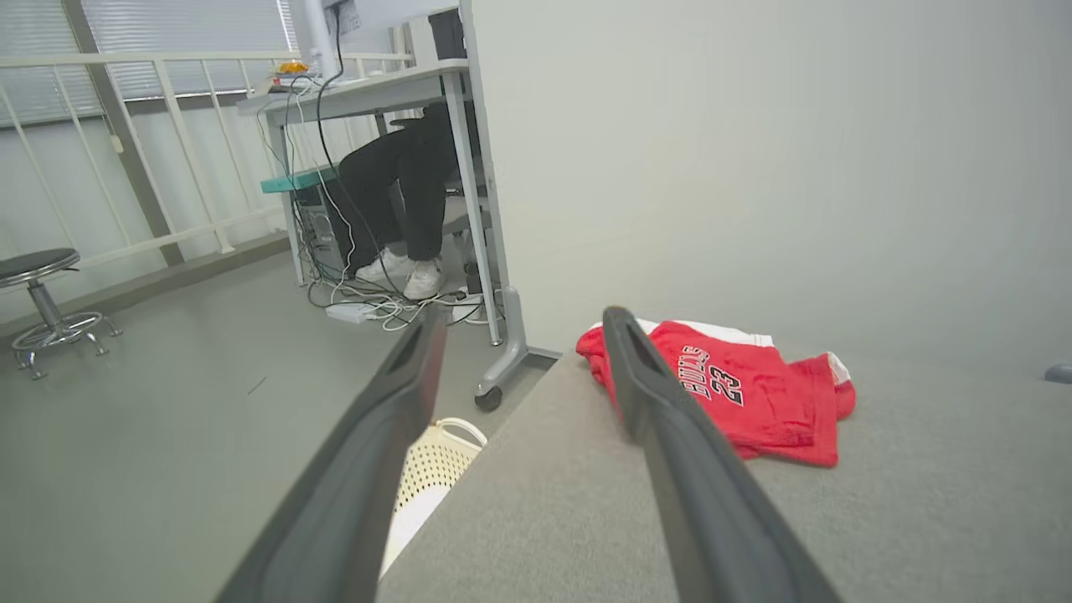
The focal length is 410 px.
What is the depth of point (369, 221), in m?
1.753
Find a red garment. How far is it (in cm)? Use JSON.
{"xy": [775, 403], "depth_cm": 35.8}
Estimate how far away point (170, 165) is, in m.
2.256
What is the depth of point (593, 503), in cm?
31.8
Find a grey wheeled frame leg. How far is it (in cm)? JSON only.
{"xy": [489, 392], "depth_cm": 102.1}
